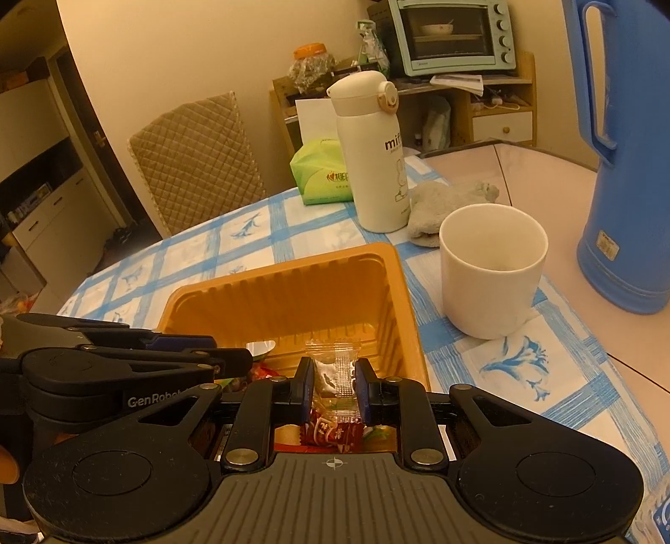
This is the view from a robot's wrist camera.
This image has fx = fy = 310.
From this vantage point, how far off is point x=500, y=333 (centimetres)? 22.4 centimetres
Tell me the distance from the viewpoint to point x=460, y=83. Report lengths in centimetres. 78.2 centimetres
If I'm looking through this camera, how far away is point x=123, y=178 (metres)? 2.526 metres
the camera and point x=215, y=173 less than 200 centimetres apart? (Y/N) Y
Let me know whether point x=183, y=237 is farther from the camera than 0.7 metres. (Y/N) N
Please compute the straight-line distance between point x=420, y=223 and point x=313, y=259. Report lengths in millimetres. 139 millimetres
